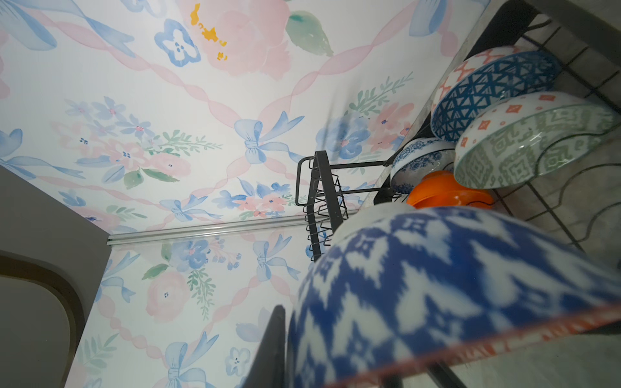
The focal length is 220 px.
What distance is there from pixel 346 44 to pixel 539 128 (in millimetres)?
274

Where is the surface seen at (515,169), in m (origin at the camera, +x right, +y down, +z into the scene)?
(0.273, -0.029, 0.267)

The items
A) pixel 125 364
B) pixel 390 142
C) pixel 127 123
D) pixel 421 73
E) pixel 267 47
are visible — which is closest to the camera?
pixel 267 47

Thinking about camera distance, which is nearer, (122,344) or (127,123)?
(127,123)

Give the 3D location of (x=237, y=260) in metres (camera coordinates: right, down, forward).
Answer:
(-0.207, 0.229, 0.805)

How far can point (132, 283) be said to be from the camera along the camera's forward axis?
74.5 centimetres

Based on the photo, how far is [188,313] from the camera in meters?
0.71

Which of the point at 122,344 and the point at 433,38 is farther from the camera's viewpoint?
the point at 122,344

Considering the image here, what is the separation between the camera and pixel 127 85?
378 mm

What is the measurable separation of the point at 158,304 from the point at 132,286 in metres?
0.11

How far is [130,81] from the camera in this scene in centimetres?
37.3

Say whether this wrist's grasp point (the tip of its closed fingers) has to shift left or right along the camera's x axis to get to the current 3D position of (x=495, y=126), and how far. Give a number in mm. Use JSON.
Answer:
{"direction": "right", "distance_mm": 191}

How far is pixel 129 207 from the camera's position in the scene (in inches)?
27.03

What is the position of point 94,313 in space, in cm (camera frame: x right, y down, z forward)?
(-63.4, 35.5, 69.1)

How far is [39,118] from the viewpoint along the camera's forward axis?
1.346 ft

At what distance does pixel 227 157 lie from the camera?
0.55 m

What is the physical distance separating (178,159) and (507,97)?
59.8 centimetres

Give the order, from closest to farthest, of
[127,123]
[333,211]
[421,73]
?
[333,211] → [421,73] → [127,123]

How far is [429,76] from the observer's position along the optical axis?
0.42 m

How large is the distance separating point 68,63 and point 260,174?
1.340 ft

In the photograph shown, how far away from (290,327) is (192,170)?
0.58 meters

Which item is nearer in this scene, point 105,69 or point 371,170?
point 105,69

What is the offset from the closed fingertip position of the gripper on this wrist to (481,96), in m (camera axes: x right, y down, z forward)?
(0.204, -0.150, 0.141)

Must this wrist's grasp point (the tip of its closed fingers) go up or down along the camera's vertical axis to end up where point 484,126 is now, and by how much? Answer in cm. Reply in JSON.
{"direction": "up", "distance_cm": 11.3}

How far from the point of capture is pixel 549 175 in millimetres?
248

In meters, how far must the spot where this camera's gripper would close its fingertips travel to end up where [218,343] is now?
0.73

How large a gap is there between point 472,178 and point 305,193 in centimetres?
49.6
